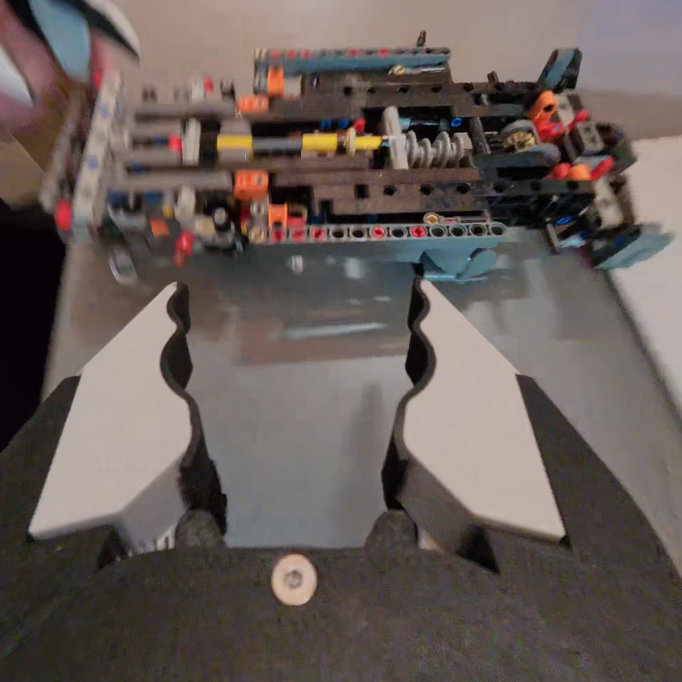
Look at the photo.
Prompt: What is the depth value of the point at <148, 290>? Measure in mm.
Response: I'd say 203 millimeters.

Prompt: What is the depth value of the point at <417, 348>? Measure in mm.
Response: I'd say 106 millimeters.

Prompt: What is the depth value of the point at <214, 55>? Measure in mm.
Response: I'd say 266 millimeters.

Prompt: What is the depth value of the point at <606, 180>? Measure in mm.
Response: I'd say 192 millimeters.

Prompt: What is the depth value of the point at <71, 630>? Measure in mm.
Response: I'd say 44 millimeters.

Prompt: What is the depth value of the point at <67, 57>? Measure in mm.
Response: I'd say 197 millimeters.

